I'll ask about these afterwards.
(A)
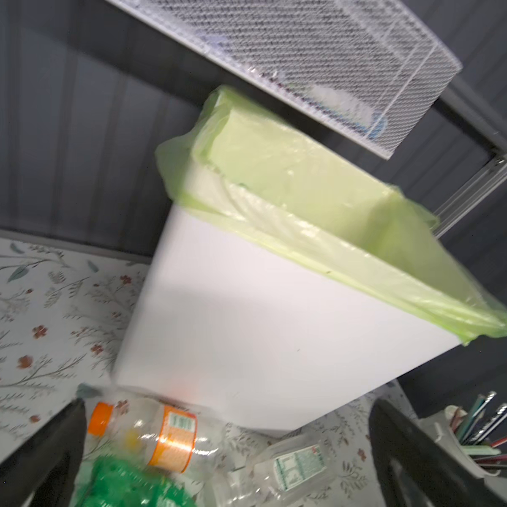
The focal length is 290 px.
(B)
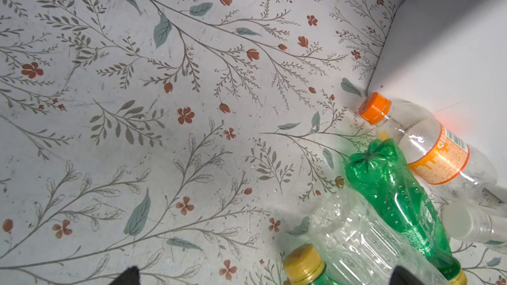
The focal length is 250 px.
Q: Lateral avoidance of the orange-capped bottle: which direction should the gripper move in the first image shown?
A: Right
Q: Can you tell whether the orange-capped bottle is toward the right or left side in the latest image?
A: Right
